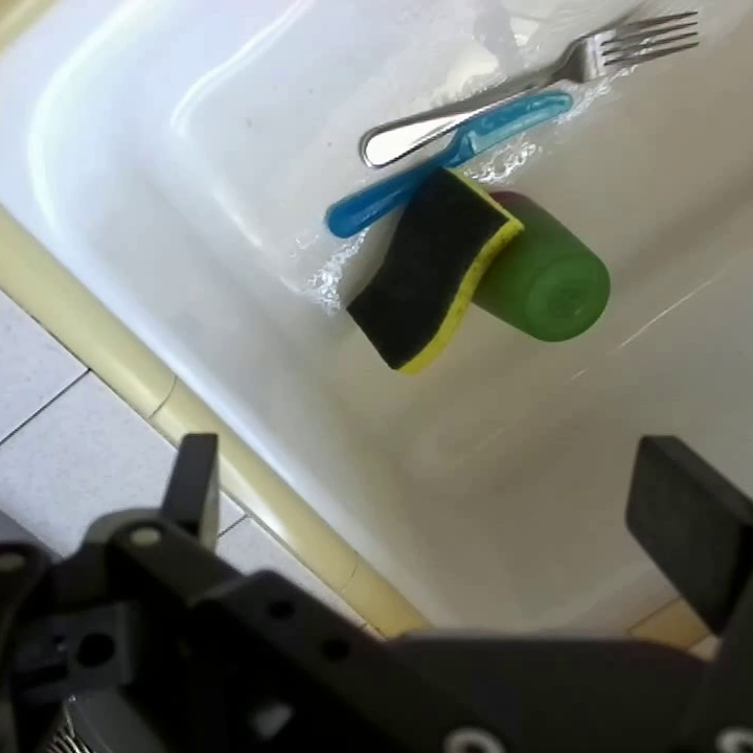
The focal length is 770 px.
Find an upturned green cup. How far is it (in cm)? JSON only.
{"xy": [548, 276], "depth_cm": 43.7}
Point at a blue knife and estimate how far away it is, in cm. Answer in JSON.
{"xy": [386, 202], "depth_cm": 49.3}
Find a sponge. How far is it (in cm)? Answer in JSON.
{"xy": [433, 266], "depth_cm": 47.4}
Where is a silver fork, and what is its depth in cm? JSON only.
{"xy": [584, 63], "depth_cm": 47.4}
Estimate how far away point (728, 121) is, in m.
0.514
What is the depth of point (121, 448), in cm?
34.6
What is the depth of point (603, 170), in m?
0.516
